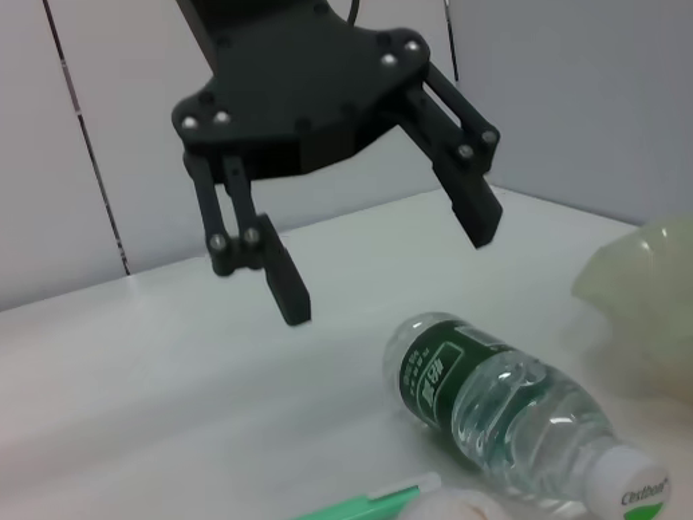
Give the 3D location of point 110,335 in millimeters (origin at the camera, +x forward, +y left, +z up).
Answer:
(688, 196, -63)

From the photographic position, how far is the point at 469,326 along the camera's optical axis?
436 millimetres

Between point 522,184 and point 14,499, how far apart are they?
0.583 metres

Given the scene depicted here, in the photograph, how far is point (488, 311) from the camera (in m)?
0.592

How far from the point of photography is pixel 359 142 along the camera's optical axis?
29.9cm

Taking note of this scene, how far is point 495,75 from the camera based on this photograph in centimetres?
85.0

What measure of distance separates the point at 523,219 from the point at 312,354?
302 mm

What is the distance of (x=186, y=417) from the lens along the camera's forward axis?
52.2cm

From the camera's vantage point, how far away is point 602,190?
73.9 cm

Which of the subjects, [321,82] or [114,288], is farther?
[114,288]

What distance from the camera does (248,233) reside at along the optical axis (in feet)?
0.864

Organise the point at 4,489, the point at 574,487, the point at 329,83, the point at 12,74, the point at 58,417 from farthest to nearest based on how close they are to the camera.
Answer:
the point at 12,74, the point at 58,417, the point at 4,489, the point at 574,487, the point at 329,83

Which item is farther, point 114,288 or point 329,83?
point 114,288

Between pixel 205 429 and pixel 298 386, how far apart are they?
0.220 feet

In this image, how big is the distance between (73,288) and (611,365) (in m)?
0.568

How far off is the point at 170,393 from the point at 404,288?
0.210 meters

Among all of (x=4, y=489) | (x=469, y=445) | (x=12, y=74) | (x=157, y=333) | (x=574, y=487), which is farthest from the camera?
(x=12, y=74)

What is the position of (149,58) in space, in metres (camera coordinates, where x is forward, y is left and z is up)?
(0.816, 0.192, 0.197)

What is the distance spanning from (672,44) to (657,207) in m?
0.136

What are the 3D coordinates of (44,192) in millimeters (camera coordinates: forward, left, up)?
(816, 294, 66)

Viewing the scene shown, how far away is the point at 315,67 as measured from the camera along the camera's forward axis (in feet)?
0.953

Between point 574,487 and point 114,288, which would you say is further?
point 114,288

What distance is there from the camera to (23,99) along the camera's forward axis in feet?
2.592
